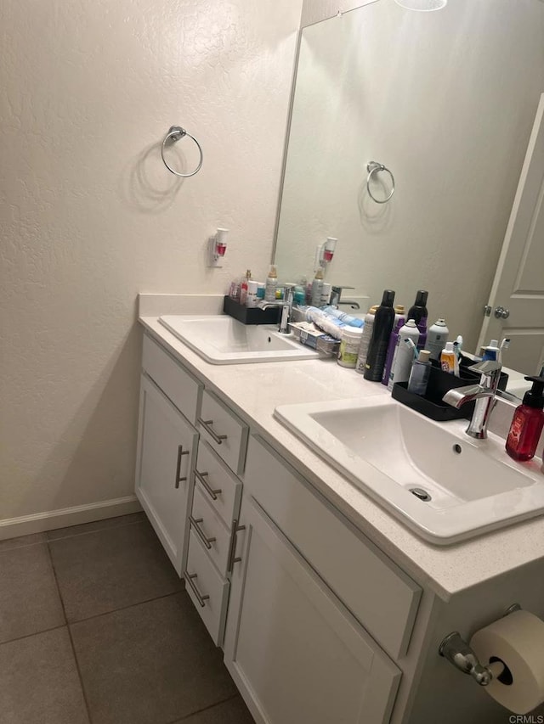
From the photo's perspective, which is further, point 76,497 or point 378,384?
point 76,497

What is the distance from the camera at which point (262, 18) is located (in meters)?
1.86

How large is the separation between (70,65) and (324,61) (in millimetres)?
905

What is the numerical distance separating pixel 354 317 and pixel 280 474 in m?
0.92

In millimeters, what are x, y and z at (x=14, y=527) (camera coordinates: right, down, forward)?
(-962, 620, 1953)

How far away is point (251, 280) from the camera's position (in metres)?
2.06

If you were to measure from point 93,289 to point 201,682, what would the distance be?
4.26ft

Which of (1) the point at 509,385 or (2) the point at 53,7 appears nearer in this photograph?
(1) the point at 509,385

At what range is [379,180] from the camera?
1807 mm

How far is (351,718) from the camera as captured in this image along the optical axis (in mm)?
932

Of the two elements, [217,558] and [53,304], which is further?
[53,304]

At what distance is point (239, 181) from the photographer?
78.3 inches

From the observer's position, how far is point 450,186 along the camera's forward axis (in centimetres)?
150

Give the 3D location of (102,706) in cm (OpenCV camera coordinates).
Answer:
(-45, 91, 138)

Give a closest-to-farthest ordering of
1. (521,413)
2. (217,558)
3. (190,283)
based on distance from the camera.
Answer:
1. (521,413)
2. (217,558)
3. (190,283)

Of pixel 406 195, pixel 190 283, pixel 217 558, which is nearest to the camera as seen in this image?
pixel 217 558

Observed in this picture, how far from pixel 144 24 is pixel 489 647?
1.91m

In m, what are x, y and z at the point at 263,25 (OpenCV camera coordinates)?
(-0.03, -1.20, 1.86)

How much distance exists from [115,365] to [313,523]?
4.00ft

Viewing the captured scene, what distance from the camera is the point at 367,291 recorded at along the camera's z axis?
73.9 inches

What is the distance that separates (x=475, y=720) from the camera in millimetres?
990

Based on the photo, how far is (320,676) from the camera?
3.32 feet

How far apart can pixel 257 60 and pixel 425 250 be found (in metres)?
0.96
